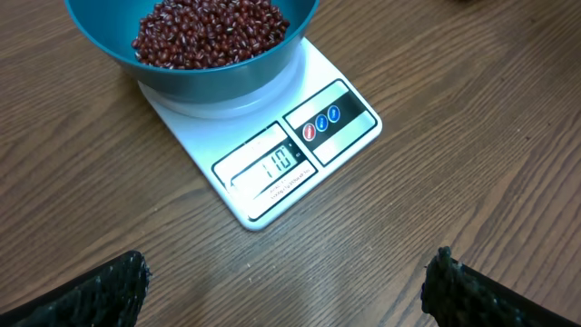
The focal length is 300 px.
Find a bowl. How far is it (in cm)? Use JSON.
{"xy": [105, 18], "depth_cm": 20.8}
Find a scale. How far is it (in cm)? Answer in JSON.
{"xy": [269, 140], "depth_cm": 24.3}
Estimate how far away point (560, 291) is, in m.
0.236
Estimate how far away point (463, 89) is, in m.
0.300
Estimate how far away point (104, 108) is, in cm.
26.5
